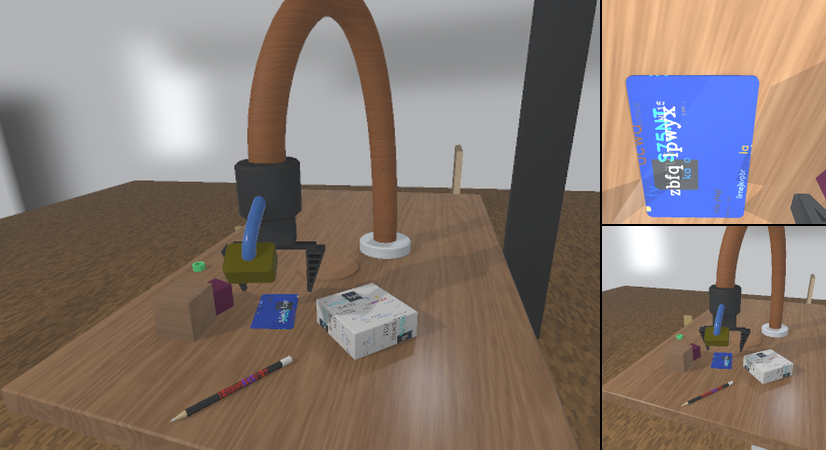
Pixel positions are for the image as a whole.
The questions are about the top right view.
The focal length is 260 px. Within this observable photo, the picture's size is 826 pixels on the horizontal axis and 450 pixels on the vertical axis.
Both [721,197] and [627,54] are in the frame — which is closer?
[627,54]

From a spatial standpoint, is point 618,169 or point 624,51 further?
point 618,169

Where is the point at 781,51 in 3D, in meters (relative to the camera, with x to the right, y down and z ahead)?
(0.025, -0.023, 0.101)

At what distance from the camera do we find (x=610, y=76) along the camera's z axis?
0.342ft

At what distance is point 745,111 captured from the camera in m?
0.113

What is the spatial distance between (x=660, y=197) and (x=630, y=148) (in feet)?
0.113

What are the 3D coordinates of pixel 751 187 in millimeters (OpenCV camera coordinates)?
(19, 39, 138)

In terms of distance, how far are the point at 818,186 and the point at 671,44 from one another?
10.3 centimetres

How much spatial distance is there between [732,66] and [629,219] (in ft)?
0.353

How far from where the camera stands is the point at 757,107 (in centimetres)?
11.3

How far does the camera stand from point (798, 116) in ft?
0.382

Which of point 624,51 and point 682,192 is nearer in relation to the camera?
point 624,51

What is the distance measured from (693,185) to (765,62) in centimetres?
7.2

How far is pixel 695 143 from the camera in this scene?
0.121m

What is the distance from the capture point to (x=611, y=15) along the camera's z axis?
92mm

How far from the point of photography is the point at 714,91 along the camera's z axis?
0.108m

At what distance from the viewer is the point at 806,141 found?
0.406 ft

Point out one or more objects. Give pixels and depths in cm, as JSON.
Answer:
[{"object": "card", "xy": [694, 141], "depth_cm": 12.1}]
